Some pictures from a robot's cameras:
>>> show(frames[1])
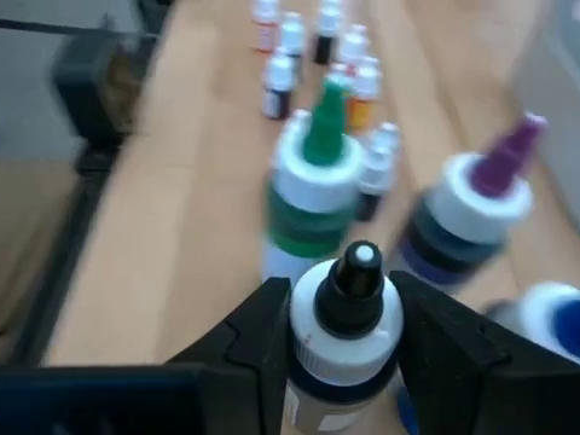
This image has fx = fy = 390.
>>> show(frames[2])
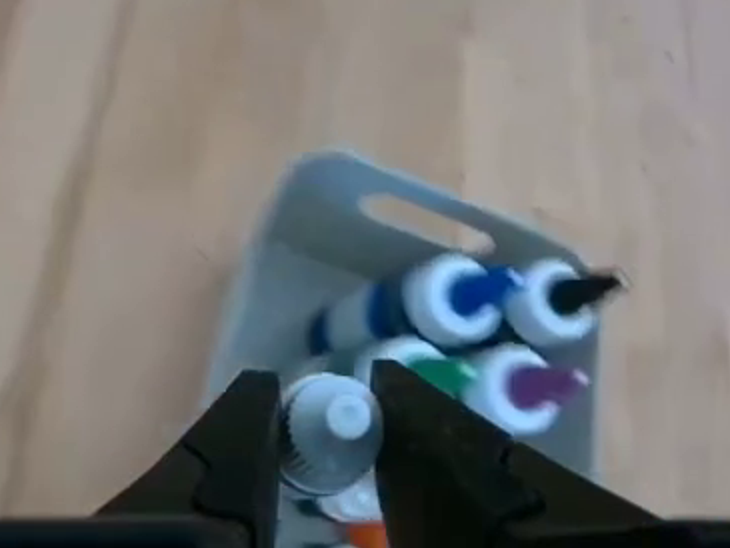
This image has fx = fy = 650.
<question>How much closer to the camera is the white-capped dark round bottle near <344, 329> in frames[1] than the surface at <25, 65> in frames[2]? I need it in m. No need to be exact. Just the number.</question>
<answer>0.18</answer>
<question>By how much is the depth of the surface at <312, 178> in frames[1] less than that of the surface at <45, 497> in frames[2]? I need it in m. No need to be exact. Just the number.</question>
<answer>0.11</answer>
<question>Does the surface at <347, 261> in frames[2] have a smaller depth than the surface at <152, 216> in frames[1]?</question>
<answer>no</answer>
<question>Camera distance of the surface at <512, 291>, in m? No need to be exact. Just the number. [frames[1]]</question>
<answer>0.21</answer>
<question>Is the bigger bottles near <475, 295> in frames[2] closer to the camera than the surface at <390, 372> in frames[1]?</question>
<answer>no</answer>
